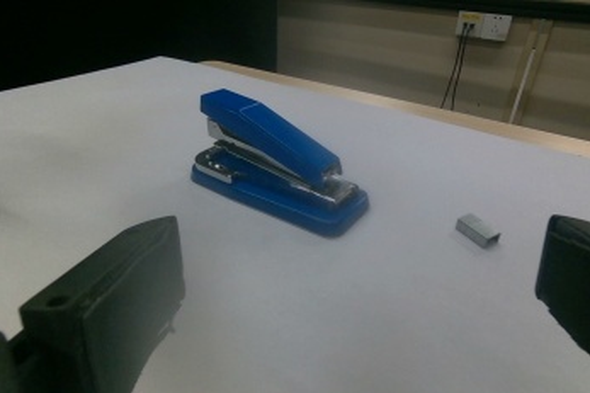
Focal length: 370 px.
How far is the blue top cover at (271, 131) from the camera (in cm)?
25.6
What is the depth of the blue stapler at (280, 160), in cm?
24.7
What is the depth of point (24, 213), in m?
0.241
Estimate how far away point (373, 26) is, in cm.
142.4
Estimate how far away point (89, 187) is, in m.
0.267
